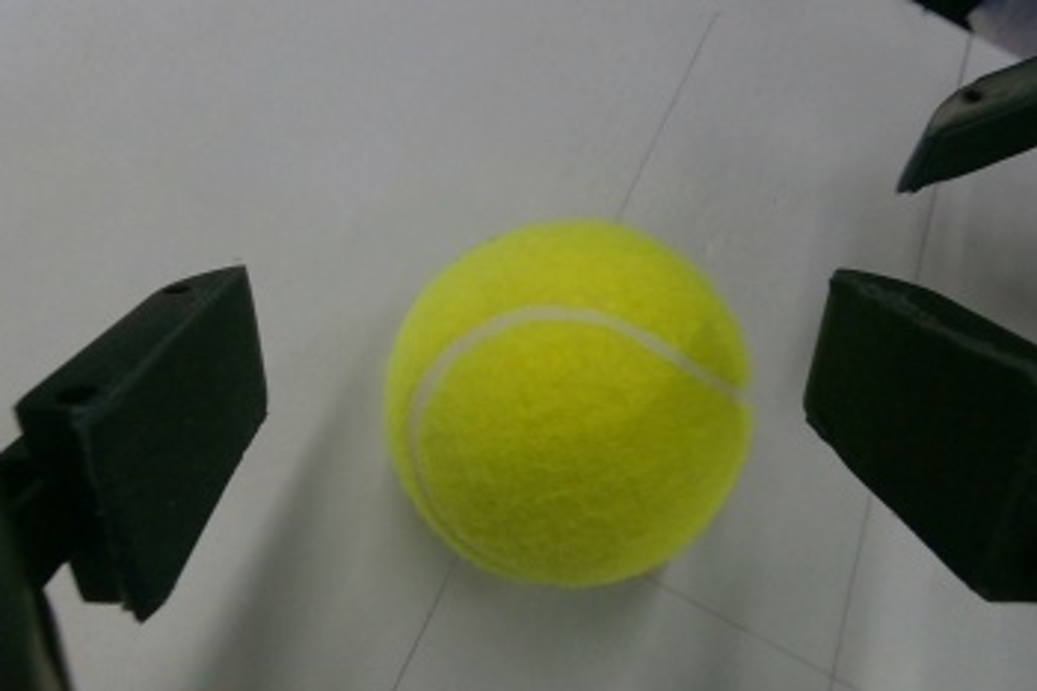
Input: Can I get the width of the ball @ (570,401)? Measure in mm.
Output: 58 millimetres
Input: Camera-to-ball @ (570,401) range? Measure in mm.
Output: 93 millimetres
